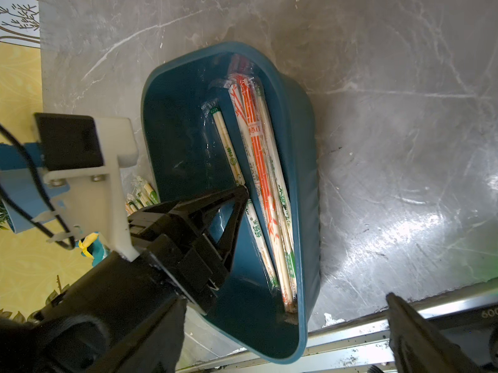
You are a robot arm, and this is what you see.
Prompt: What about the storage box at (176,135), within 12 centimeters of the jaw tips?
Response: nope

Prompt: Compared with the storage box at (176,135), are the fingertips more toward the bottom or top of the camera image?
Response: bottom

